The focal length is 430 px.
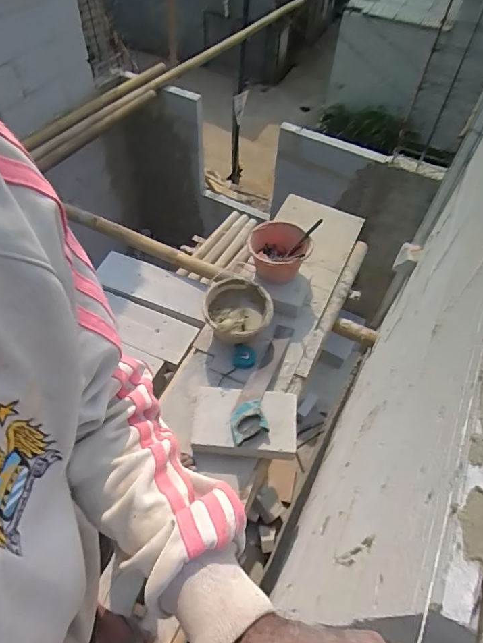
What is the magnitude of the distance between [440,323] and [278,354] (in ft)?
3.248

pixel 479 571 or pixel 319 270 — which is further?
pixel 319 270

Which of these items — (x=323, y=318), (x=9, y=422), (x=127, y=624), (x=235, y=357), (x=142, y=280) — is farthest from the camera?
(x=142, y=280)

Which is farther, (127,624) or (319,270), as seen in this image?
(319,270)

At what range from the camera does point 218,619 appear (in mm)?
265

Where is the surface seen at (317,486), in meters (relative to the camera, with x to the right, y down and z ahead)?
(0.280, 0.610, 1.613)

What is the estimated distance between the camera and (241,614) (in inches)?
10.49

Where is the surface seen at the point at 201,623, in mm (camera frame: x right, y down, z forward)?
(-24, 184, 267)

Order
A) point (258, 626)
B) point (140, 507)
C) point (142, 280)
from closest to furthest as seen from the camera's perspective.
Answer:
1. point (258, 626)
2. point (140, 507)
3. point (142, 280)

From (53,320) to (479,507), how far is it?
0.943ft

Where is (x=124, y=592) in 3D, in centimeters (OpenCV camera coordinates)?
(-31.1, 72.0, 116.2)

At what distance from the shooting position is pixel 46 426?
0.246 meters

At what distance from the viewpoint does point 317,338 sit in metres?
1.674

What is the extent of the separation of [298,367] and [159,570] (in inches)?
52.47

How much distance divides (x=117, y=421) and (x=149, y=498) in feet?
0.218

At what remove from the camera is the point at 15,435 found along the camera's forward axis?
8.81 inches

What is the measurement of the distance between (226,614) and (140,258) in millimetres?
1943

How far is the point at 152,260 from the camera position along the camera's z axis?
2.090 m

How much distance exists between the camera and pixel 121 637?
1.093m

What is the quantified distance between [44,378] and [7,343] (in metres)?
0.032

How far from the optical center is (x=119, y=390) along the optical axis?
36.3 cm

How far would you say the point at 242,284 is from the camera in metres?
1.612
